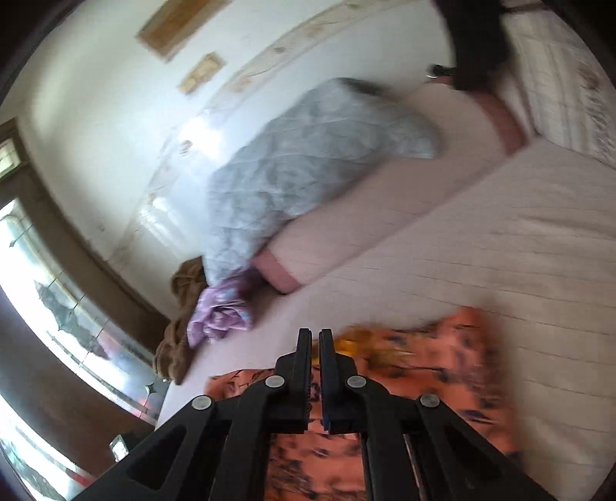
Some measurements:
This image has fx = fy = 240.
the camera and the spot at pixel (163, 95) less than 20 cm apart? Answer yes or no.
no
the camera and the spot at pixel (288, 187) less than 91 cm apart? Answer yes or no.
yes
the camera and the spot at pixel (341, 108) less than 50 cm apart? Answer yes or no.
yes
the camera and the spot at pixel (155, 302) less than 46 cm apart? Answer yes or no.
no
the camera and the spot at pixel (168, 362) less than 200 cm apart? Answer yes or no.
yes
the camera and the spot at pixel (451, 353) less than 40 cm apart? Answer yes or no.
yes
